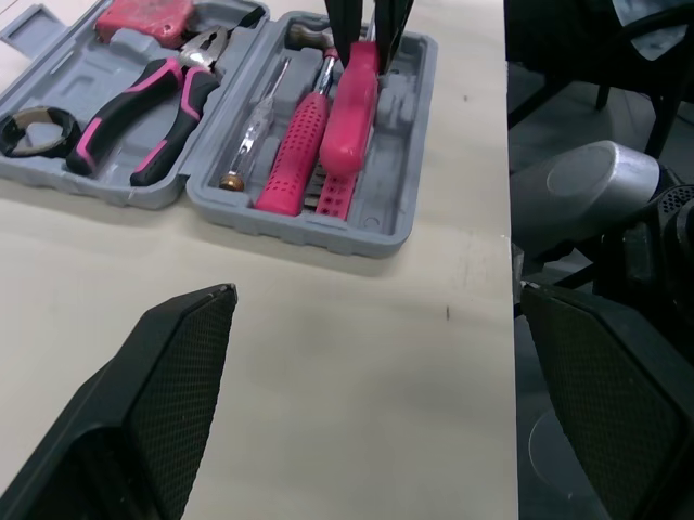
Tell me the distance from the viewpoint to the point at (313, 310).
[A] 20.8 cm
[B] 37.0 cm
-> A
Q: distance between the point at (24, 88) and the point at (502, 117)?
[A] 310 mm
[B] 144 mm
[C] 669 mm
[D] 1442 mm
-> A
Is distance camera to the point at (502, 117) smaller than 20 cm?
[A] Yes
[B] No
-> B
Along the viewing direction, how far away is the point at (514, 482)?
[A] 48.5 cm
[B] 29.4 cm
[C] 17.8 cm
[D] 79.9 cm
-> C
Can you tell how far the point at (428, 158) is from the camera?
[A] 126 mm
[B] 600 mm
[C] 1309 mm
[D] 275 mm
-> D
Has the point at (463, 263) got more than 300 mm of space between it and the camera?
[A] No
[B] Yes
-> A
